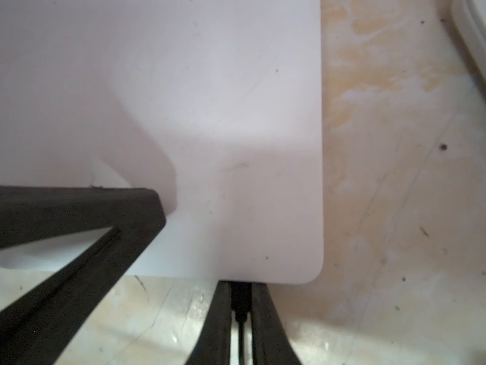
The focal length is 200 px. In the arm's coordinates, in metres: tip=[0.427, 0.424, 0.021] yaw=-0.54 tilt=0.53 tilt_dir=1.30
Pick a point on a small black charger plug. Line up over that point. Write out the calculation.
Small black charger plug: at (241, 303)
Spot straight below the gripper: (240, 296)
Gap right in the image ≈ 0.001 m
Gap up in the image ≈ -0.002 m
Image right, in the arm's axes = (cos(yaw), sin(yaw)) = (cos(-0.54), sin(-0.54)) = (0.858, -0.514)
Image up, in the arm's axes = (-sin(yaw), cos(yaw)) = (0.514, 0.858)
Move = gap right * image right + gap up * image up = 0.001 * (0.858, -0.514) + (-0.002) * (0.514, 0.858) = (0.000, -0.002) m
Goal = tip + move = (0.427, 0.424) + (0.000, -0.002) = (0.427, 0.422) m
Length of the move = sqrt(0.000^2 + (-0.002)^2) = 0.002 m
Lined up already (within 0.02 m)? 0.002 < 0.02, so yes
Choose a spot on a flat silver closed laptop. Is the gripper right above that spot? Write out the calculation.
Flat silver closed laptop: at (230, 126)
Spot straight below the gripper: (240, 296)
Gap right in the image ≈ -0.003 m
Gap up in the image ≈ 0.071 m
Image right, in the arm's axes = (cos(yaw), sin(yaw)) = (cos(-0.54), sin(-0.54)) = (0.858, -0.514)
Image up, in the arm's axes = (-sin(yaw), cos(yaw)) = (0.514, 0.858)
Move = gap right * image right + gap up * image up = -0.003 * (0.858, -0.514) + 0.071 * (0.514, 0.858) = (0.034, 0.062) m
Goal = tip + move = (0.427, 0.424) + (0.034, 0.062) = (0.461, 0.486) m
Length of the move = sqrt(0.034^2 + 0.062^2) = 0.071 m
Lined up (within 0.02 m)? 0.071 >= 0.02, so no
